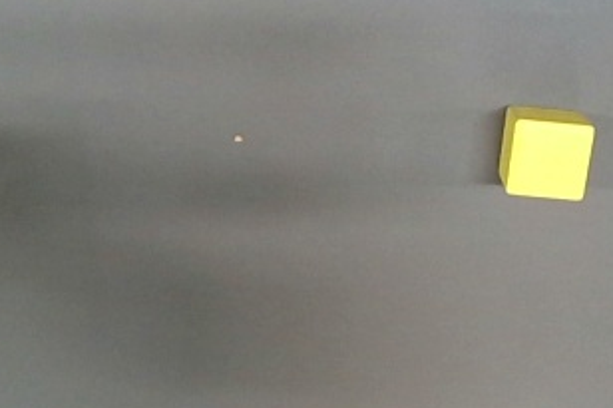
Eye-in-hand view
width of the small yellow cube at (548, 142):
2.1 inches
